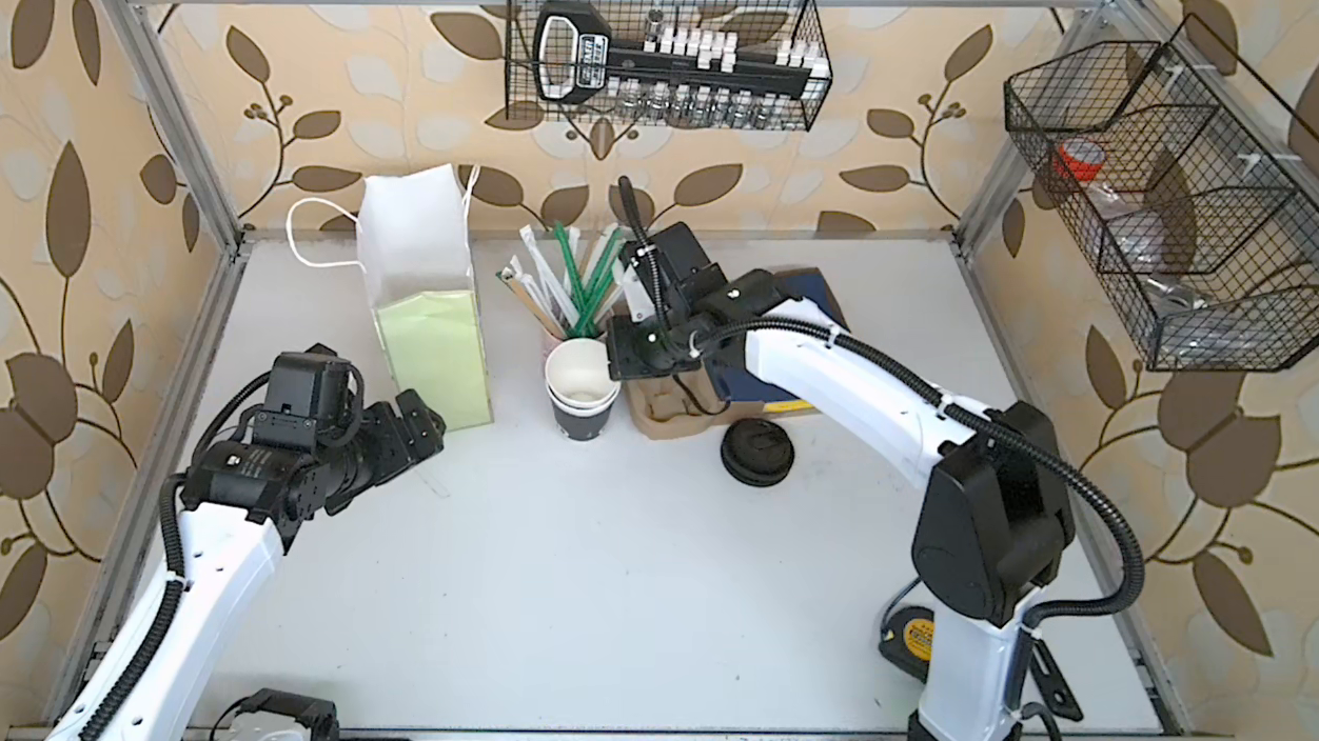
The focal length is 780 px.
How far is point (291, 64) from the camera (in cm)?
103.7
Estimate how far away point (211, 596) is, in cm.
47.5
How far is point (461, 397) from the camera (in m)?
0.979
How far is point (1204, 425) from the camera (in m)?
0.810
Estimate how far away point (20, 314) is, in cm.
80.1
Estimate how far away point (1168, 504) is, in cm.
87.3
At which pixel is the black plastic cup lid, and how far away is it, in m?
(755, 452), 0.963 m
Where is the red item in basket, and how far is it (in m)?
(1078, 159), 0.888 m
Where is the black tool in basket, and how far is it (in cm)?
(576, 61), 86.1 cm
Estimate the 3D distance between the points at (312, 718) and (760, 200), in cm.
92.7
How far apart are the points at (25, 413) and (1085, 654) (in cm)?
114.7
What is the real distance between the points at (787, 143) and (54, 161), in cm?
93.6
